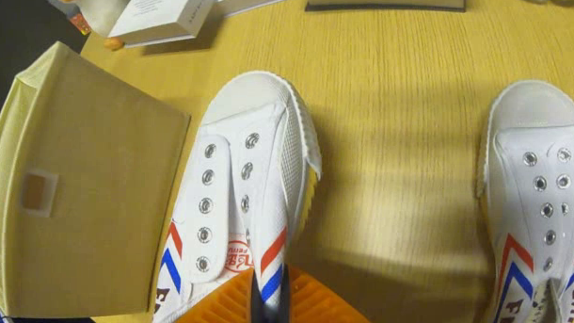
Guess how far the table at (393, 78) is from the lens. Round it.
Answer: 0.24 m
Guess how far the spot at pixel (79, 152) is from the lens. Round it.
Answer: 0.21 m
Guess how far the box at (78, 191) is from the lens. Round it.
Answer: 0.21 m
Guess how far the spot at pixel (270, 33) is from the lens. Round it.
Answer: 0.32 m
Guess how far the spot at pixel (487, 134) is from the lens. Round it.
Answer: 0.17 m
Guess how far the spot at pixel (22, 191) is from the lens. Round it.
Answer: 0.16 m
